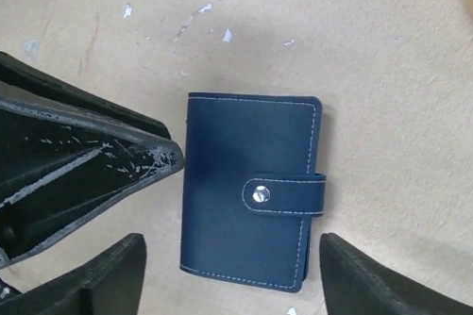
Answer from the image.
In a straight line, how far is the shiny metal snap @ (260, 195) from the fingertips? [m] 0.071 m in a straight line.
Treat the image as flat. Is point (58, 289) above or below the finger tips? Point (58, 289) appears below the finger tips in the image.
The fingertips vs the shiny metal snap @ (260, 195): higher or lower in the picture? The fingertips are lower in the picture.
